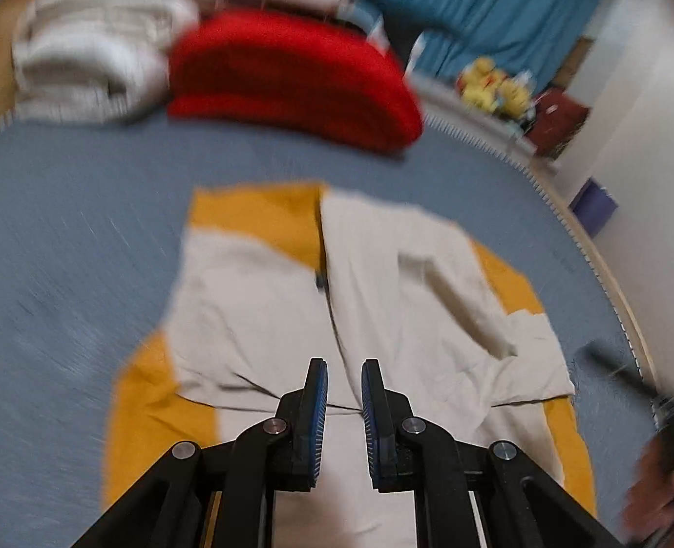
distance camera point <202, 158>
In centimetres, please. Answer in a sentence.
It's 50.7 cm away.
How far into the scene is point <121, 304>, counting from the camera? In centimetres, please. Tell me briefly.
About 28.5 cm from the camera.
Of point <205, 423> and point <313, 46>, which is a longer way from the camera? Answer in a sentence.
That's point <313, 46>.
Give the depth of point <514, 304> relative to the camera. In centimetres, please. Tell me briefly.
Approximately 48.7 cm.
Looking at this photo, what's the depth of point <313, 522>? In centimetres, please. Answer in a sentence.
It's 19.4 cm away.
